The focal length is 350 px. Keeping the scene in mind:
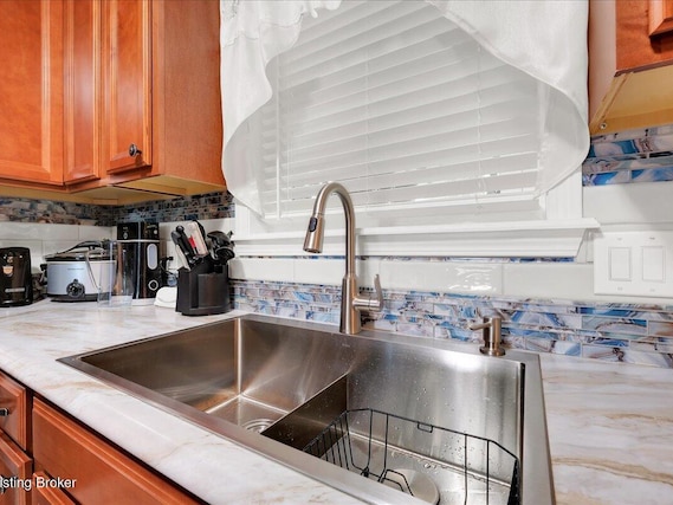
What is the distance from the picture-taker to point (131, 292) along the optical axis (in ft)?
4.47

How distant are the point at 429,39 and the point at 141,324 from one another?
3.78 feet

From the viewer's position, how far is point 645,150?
2.36 ft

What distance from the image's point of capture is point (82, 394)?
55 centimetres

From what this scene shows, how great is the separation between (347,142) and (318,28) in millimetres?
381

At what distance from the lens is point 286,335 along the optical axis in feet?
3.32

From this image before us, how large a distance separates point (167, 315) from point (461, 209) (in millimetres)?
993

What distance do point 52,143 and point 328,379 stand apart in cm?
139

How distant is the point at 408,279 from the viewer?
3.15 feet

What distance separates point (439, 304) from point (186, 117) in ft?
3.28

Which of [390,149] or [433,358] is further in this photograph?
[390,149]

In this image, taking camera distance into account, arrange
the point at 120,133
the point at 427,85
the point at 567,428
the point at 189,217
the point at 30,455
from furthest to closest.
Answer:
the point at 189,217 > the point at 120,133 > the point at 427,85 > the point at 30,455 > the point at 567,428

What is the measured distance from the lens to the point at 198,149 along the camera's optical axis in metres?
1.21

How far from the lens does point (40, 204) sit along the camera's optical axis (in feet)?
5.20

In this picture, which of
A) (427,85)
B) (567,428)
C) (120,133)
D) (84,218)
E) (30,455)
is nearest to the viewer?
(567,428)

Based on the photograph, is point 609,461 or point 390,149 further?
point 390,149

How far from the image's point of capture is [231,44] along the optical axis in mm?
1150

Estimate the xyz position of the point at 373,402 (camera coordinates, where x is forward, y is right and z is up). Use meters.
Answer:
(0.82, 0.08, -0.35)

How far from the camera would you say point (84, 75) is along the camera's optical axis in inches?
51.3

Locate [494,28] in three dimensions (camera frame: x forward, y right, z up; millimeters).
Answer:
(698, 305, 431)

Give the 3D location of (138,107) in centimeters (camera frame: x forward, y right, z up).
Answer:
(112, -64, 47)

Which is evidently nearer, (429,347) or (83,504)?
(83,504)

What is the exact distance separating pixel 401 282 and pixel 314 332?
28cm
